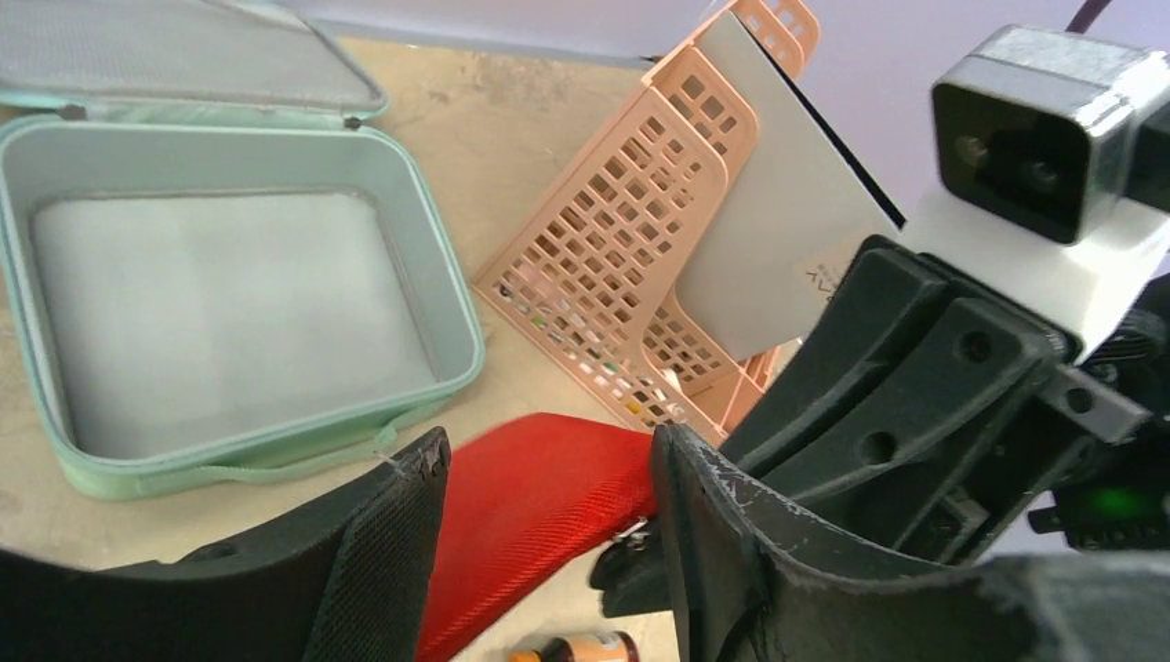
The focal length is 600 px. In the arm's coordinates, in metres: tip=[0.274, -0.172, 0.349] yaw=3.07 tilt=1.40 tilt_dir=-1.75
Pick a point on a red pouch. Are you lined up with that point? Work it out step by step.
Red pouch: at (538, 504)
Where the gripper would land, going straight down: (311, 590)
Error right in the picture ≈ 0.001 m
Error up in the picture ≈ -0.013 m, ignoring height (the point only appears above the landing spot because of the viewpoint)
Picture right, in the arm's axes = (cos(yaw), sin(yaw)) = (cos(3.07), sin(3.07)) = (-0.997, 0.072)
Picture up, in the arm's axes = (-sin(yaw), cos(yaw)) = (-0.072, -0.997)
Move = error right * picture right + error up * picture up = 0.001 * (-0.997, 0.072) + (-0.013) * (-0.072, -0.997) = (0.000, 0.013) m
New position = tip + move = (0.274, -0.172) + (0.000, 0.013) = (0.274, -0.159) m
Distance to move = sqrt(0.000^2 + 0.013^2) = 0.013 m
Lined up (within 0.02 m)? 0.013 < 0.02, so yes
